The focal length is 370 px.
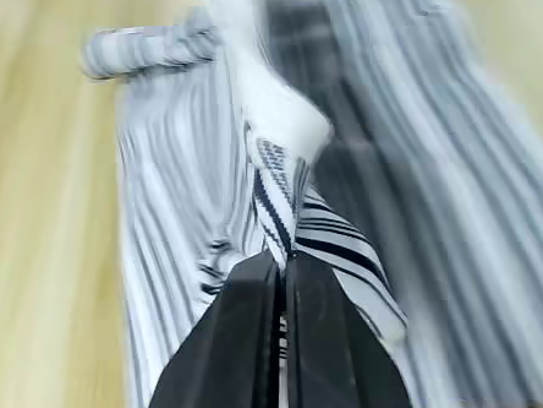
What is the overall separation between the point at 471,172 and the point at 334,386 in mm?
159

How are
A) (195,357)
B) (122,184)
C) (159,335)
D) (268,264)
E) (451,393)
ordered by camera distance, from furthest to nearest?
1. (122,184)
2. (159,335)
3. (451,393)
4. (268,264)
5. (195,357)

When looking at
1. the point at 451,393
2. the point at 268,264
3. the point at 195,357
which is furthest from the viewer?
the point at 451,393

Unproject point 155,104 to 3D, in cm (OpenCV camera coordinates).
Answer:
(-8.7, -7.4, 29.8)

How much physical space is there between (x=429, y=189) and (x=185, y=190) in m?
0.145

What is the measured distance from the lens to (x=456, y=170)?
182 mm

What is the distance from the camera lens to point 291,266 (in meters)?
0.081

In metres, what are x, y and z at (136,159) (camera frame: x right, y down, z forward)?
(-0.096, -0.031, 0.277)

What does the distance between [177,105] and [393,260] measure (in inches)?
7.63

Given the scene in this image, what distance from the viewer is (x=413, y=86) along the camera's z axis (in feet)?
0.715

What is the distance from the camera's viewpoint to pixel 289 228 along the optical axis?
0.308 feet

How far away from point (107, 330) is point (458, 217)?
0.208 metres

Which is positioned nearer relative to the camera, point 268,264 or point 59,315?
point 268,264

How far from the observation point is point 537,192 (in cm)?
16.2

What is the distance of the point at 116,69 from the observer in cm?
34.5

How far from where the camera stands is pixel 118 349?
215 mm

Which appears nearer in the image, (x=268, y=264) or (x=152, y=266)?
(x=268, y=264)

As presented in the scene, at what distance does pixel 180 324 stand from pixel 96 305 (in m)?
0.080

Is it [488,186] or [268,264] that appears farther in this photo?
[488,186]

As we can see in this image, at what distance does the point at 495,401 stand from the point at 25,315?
295 mm

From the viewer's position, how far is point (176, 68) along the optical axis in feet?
1.028

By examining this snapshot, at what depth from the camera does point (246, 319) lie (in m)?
0.065

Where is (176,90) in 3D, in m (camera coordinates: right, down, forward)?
(-0.071, -0.084, 0.295)
